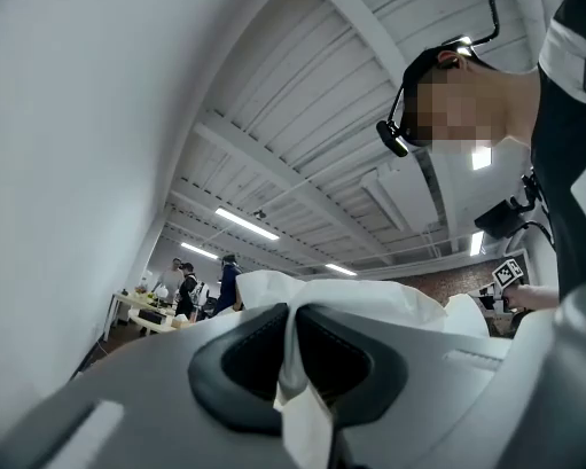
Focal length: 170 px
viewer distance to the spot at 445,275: 3.58 meters
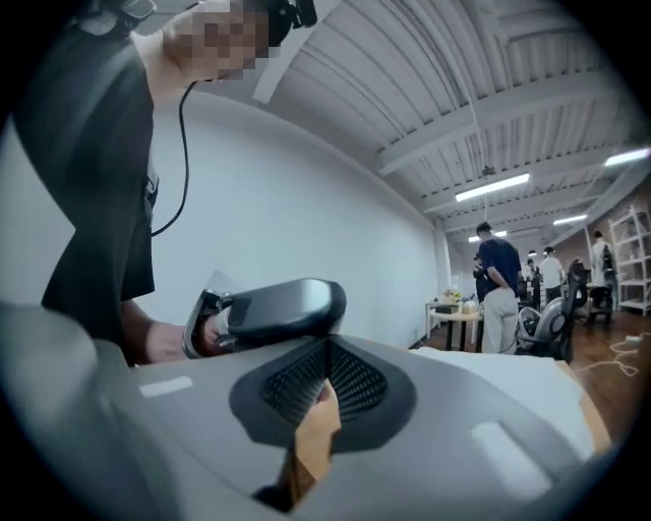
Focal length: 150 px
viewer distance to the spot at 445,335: 2.61 meters
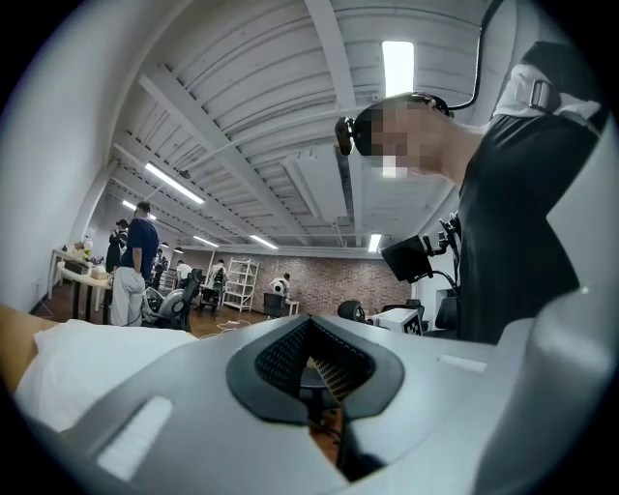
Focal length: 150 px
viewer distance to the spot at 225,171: 2.36 meters
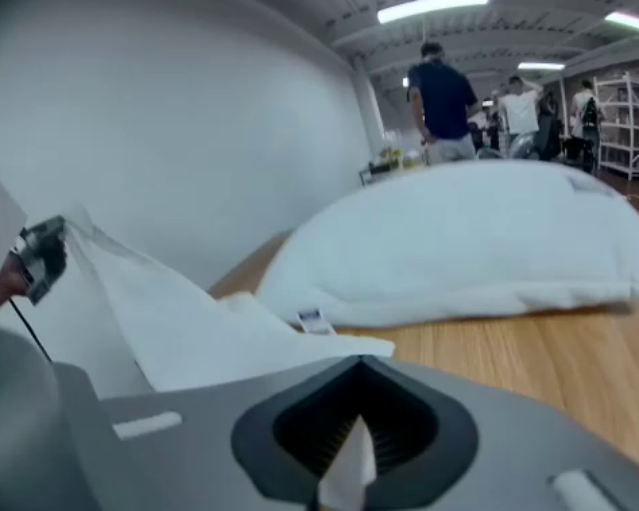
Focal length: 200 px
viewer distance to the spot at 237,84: 1.21 meters
